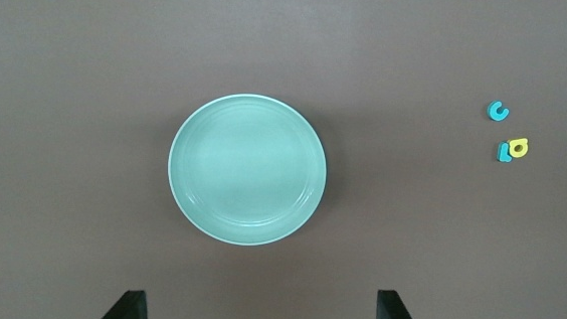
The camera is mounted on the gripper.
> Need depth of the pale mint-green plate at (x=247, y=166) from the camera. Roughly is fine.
51 cm
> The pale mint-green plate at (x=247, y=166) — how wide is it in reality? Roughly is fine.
20 cm
